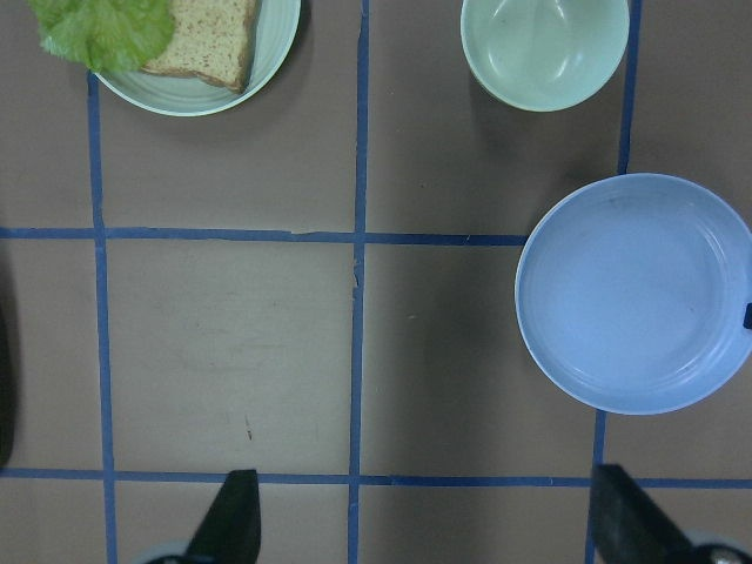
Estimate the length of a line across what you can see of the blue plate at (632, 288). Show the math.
Real span ≈ 21.6 cm
Edges: (633, 174), (633, 414)
Span in the image = 414 − 174 = 240 px
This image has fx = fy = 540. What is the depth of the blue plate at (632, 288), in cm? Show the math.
Distance = focal length × real span / span in the image = 540 × 21.6 / 240 = 48.6 cm
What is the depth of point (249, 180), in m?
0.50
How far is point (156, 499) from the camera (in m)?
0.54
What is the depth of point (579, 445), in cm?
53.9
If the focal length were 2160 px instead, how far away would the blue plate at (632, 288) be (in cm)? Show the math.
Distance = focal length × real span / span in the image = 2160 × 21.6 / 240 = 194.4 cm
